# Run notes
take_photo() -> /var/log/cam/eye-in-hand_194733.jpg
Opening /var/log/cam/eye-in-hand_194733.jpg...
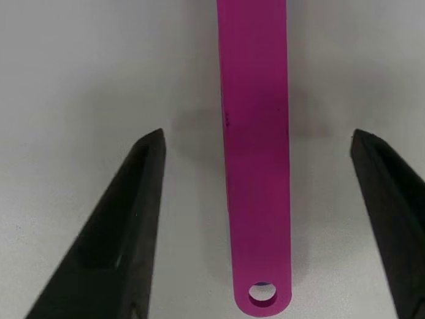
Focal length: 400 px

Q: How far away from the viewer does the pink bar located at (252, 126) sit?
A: 12.0 cm
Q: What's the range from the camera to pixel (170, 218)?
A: 14.2 cm
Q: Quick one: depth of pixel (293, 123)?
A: 13.2 cm
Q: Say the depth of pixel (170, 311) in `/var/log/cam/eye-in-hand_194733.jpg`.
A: 15.0 cm
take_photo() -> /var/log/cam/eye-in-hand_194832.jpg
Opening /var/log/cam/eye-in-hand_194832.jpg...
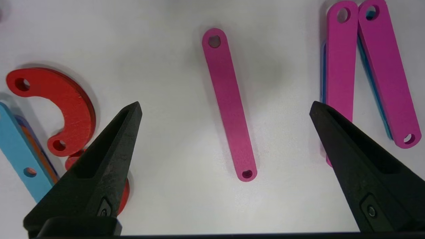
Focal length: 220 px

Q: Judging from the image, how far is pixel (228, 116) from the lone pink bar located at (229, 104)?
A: 1.0 cm
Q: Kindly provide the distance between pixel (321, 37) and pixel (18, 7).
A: 20.9 cm
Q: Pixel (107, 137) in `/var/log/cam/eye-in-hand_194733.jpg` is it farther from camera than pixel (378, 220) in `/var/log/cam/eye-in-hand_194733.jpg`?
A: yep
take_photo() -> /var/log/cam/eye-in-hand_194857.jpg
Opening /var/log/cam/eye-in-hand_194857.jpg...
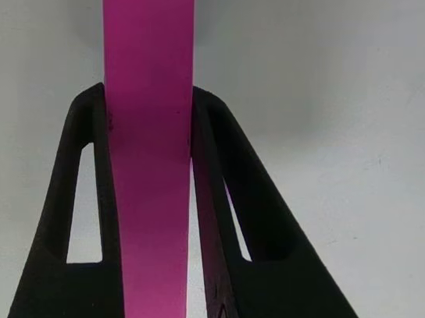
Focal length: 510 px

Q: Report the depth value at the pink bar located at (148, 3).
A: 10.4 cm
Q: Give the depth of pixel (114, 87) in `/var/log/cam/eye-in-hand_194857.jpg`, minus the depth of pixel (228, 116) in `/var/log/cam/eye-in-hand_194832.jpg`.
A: -5.9 cm
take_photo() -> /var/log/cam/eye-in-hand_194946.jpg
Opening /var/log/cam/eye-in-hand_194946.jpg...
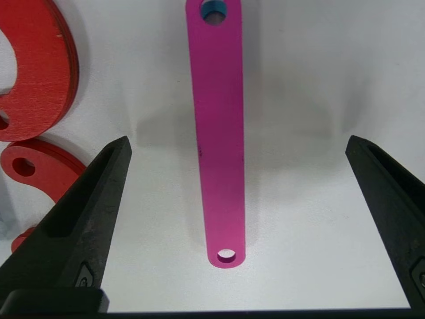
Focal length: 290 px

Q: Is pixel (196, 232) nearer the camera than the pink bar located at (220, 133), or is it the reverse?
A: the pink bar located at (220, 133)
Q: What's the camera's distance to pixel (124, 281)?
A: 17.0 cm
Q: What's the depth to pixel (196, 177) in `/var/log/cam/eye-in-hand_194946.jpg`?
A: 13.9 cm
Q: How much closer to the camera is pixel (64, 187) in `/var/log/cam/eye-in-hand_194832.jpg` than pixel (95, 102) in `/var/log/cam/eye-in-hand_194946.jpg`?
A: 5.5 cm
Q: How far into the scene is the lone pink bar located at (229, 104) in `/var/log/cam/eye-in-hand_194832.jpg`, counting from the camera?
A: 16.6 cm
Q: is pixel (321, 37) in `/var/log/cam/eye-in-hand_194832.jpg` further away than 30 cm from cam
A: nope
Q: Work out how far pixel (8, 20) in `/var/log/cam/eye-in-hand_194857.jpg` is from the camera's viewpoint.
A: 11.9 cm
